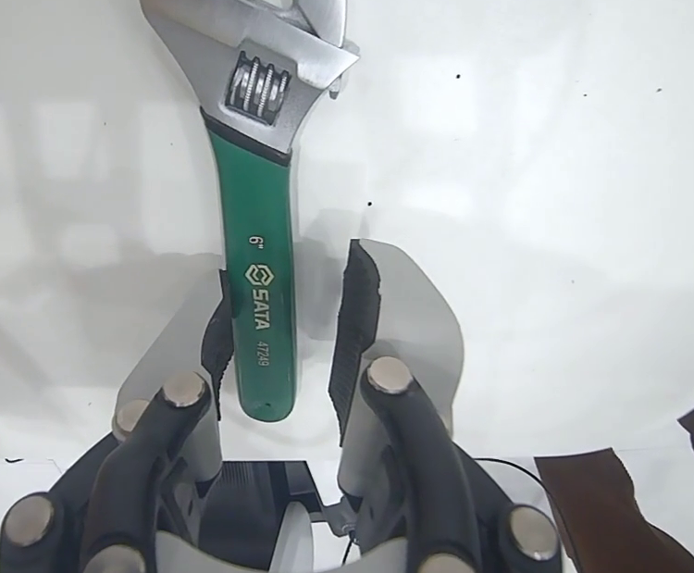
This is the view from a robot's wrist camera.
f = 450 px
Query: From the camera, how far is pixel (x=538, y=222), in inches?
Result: 4.7 in
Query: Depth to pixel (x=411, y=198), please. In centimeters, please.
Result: 11.5 cm
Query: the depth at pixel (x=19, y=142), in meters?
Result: 0.101 m
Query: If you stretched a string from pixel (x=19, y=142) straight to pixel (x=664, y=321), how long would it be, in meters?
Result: 0.191 m
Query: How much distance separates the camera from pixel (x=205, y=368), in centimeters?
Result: 9.6 cm
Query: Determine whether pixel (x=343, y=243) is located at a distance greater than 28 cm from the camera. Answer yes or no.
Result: no
